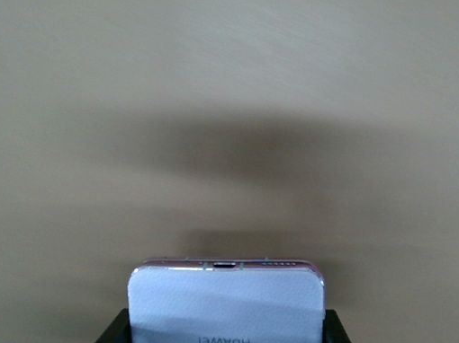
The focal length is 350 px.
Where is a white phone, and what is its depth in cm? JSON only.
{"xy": [226, 329], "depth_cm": 12.7}
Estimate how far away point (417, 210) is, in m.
0.191
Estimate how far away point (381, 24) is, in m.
0.165
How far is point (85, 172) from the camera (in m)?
0.192
